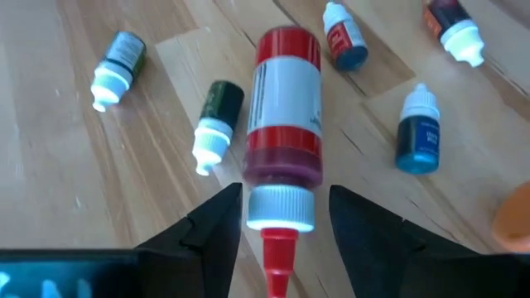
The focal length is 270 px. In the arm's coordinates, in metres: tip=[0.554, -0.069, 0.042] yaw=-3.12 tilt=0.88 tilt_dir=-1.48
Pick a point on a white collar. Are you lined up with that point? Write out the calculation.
White collar: pixel (280, 207)
Going straight down, the gripper lands at: (291, 198)
Error right in the picture: about -0.004 m
Error up in the picture: about -0.010 m
Picture right, in the arm's axes = (cos(yaw), sin(yaw)) = (cos(-3.12), sin(-3.12)) = (-1.000, -0.022)
Picture up, in the arm's axes = (-sin(yaw), cos(yaw)) = (0.022, -1.000)
Move = error right * picture right + error up * picture up = -0.004 * (-1.000, -0.022) + (-0.010) * (0.022, -1.000) = (0.004, 0.010) m
New position = tip + move = (0.554, -0.069) + (0.004, 0.010) = (0.558, -0.059) m
Length of the move = sqrt(0.004^2 + 0.010^2) = 0.011 m
Lined up (within 0.02 m)? 0.011 < 0.02, so yes
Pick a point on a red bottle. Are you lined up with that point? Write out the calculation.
Red bottle: pixel (286, 108)
Going straight down, the gripper lands at: (291, 198)
Error right in the picture: about 0.000 m
Error up in the picture: about 0.028 m
Picture right, in the arm's axes = (cos(yaw), sin(yaw)) = (cos(-3.12), sin(-3.12)) = (-1.000, -0.022)
Picture up, in the arm's axes = (-sin(yaw), cos(yaw)) = (0.022, -1.000)
Move = error right * picture right + error up * picture up = 0.000 * (-1.000, -0.022) + 0.028 * (0.022, -1.000) = (0.001, -0.028) m
New position = tip + move = (0.554, -0.069) + (0.001, -0.028) = (0.555, -0.097) m
Length of the move = sqrt(0.001^2 + (-0.028)^2) = 0.028 m
Lined up (within 0.02 m)? 0.028 >= 0.02, so no
